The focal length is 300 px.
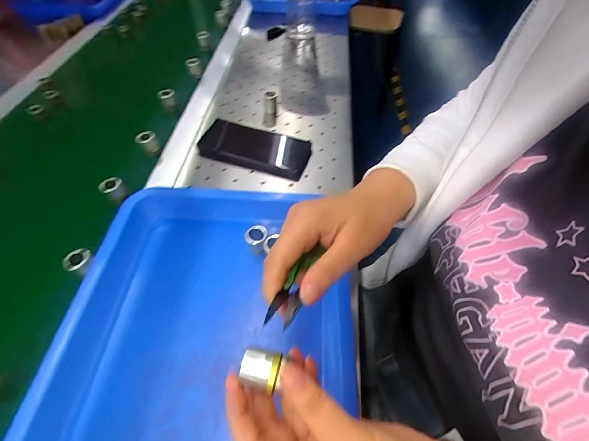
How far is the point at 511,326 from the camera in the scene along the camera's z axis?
0.575 ft

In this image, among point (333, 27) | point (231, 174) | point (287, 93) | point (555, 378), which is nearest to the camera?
point (555, 378)

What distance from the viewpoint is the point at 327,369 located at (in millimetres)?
267

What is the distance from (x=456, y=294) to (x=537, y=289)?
45mm

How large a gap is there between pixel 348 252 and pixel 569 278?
123 millimetres

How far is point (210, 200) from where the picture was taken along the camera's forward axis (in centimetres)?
36.0

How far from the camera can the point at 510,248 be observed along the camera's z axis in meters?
0.190

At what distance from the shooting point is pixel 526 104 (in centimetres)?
18.8

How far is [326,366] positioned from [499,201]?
19.2 centimetres

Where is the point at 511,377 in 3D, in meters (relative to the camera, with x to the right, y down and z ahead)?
(0.121, 0.088, 0.168)

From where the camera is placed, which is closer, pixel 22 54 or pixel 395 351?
pixel 395 351

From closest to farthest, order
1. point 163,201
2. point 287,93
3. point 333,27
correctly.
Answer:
point 163,201 < point 287,93 < point 333,27

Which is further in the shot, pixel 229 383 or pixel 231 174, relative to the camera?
pixel 231 174

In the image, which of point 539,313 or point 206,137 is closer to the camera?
point 539,313

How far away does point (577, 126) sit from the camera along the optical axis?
16.6cm

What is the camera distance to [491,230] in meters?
0.195

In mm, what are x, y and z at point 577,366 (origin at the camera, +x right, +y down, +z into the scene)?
(133, 69, 141)

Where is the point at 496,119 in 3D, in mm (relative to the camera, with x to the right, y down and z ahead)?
(139, -70, 207)

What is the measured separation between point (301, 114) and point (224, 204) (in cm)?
24.6

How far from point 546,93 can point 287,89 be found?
45.2 cm

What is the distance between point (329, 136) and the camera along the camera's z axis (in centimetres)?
47.8

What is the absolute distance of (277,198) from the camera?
0.361 m

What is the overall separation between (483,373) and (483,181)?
0.126 meters
